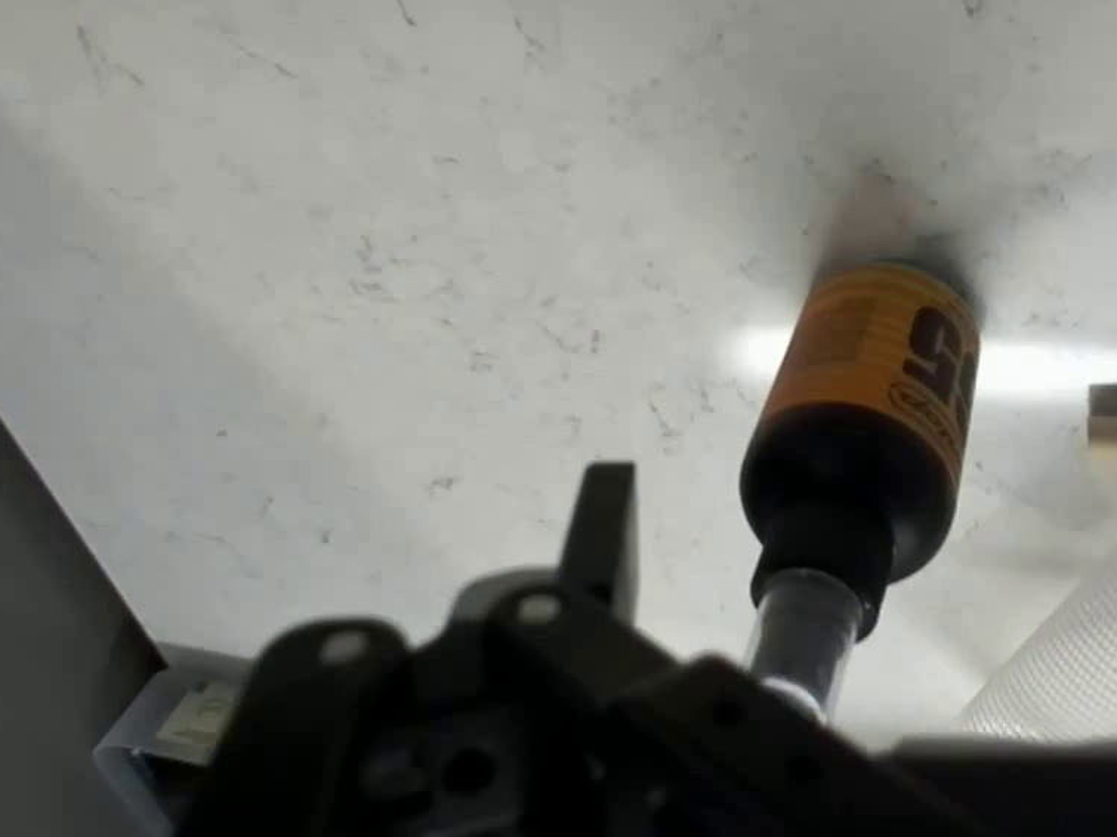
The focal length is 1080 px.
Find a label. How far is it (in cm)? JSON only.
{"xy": [881, 352], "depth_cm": 25.0}
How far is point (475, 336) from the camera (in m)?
0.346
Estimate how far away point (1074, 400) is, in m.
0.298
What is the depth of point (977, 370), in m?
0.283
